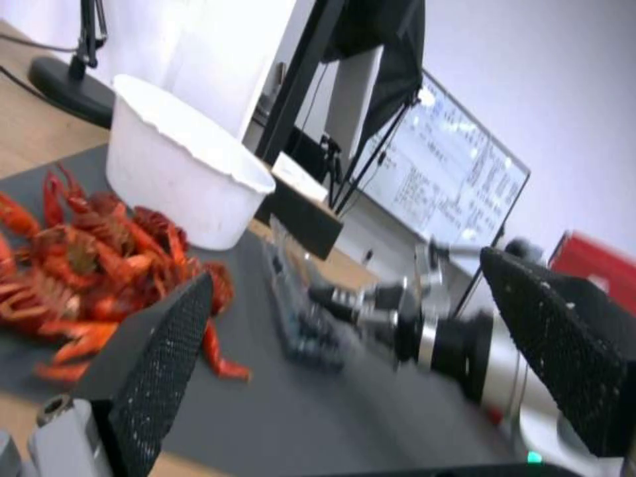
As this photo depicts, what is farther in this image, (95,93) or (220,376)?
(95,93)

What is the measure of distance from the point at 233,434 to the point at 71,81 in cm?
54.6

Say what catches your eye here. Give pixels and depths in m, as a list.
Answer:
- container (307, 331): 0.357 m

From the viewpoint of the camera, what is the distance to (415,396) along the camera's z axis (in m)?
0.47

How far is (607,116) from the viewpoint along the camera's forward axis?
2.90 metres

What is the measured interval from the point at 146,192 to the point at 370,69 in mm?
1048

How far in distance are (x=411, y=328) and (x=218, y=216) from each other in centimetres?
25.0

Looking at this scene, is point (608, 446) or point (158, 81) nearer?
point (608, 446)

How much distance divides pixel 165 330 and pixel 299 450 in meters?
0.20

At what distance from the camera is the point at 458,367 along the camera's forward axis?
304 mm

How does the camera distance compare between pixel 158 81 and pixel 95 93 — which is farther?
pixel 158 81

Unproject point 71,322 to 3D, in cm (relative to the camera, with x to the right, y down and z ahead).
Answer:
(-15.6, 3.9, 20.2)

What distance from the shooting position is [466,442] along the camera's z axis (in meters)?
0.45

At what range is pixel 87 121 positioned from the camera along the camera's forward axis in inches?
20.46

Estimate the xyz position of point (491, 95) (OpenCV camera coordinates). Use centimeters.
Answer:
(148.7, -93.6, 272.5)

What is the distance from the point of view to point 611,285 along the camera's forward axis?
487 mm

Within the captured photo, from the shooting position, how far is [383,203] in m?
2.70

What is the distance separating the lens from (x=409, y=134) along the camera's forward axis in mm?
2590
